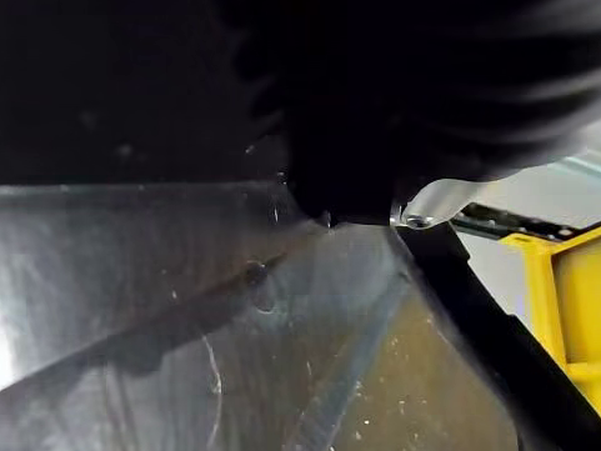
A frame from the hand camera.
In this picture, how far from the camera is pixel [211, 218], in centimetres? Return JSON. Answer: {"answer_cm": 9.8}
In this picture, how far from the camera is pixel [53, 380], in centimetres? Return JSON. Answer: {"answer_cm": 6.2}
In this picture, how far from the camera is pixel [492, 178], in centimetres? Return JSON. Answer: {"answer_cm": 8.5}
